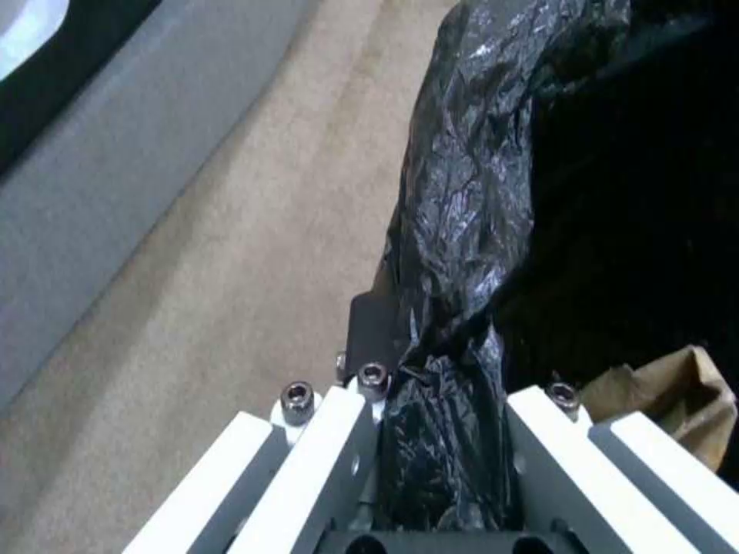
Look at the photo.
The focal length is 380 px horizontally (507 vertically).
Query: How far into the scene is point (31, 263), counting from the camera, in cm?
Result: 36.9
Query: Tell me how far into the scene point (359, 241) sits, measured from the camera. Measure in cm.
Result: 54.6
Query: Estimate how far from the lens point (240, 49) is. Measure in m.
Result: 0.543
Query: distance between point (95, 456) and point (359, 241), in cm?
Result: 36.6
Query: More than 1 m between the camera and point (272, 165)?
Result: no
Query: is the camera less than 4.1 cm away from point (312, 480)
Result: no
